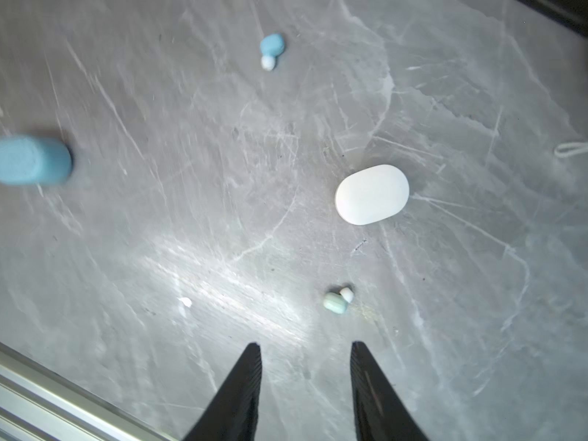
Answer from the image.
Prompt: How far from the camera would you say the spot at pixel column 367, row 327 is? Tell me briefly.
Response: Its depth is about 226 mm.

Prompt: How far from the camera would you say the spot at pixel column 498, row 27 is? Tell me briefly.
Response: Roughly 199 mm.

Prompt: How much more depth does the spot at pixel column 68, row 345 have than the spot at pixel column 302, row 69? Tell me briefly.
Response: Depth difference is 40 mm.

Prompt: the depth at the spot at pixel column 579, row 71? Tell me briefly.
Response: It's 195 mm away.

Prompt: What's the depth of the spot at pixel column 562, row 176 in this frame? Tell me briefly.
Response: 201 mm from the camera.

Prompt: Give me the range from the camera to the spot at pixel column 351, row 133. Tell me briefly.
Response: It's roughly 217 mm from the lens.

